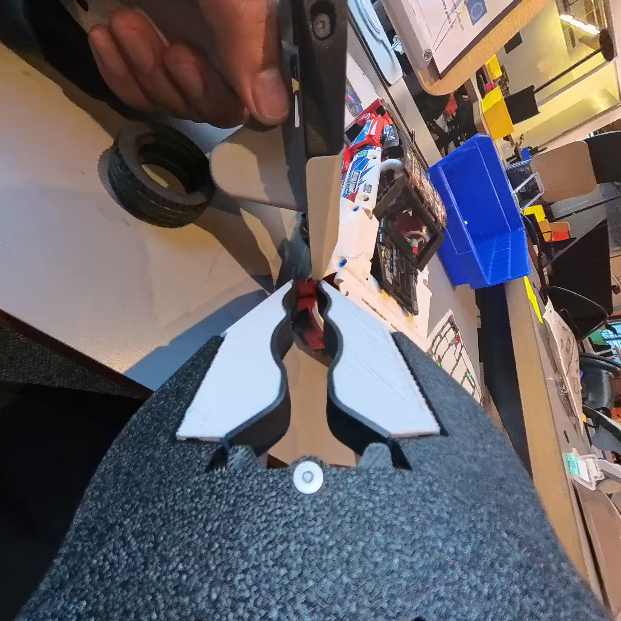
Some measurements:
What's the camera's distance to the surface at x=4, y=420, in centimetres? Roughly is fine. Tell me briefly.
About 16cm.
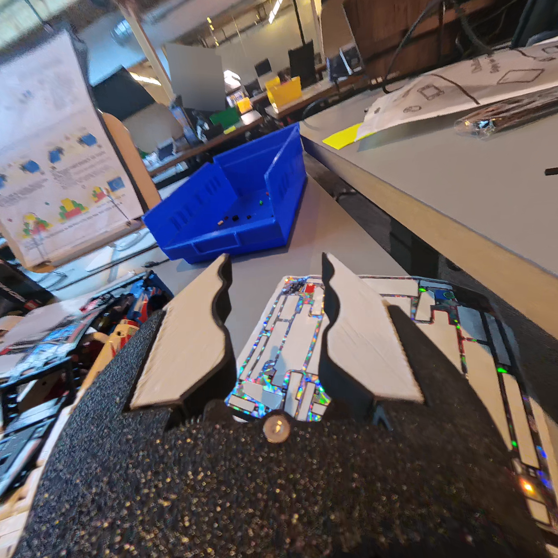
What's the camera's distance to the surface at x=342, y=35, in centimetres? Roughly is fine. Tell me briefly.
About 135cm.
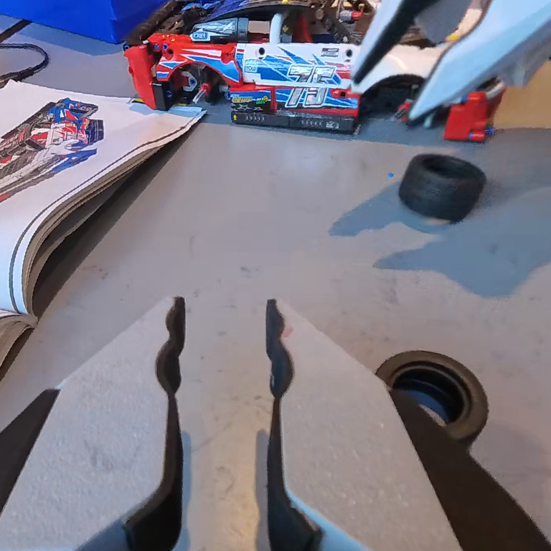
What's the camera's distance to the surface at x=381, y=416, in centimetres? Roughly is fine. Tell me briefly.
About 9cm.
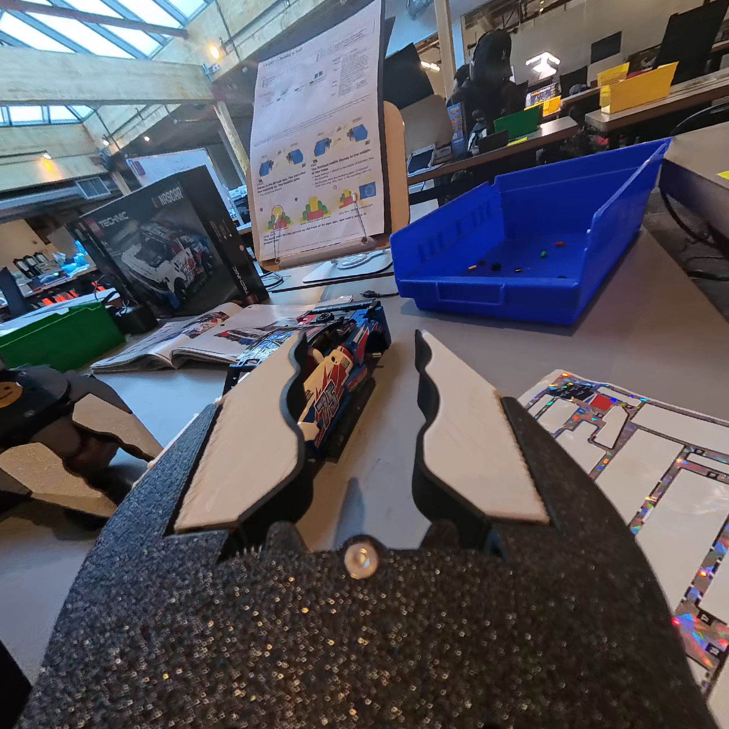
What's the camera's distance to the surface at x=622, y=467, in centimetres? Roughly is fine. Tell me briefly.
About 17cm.
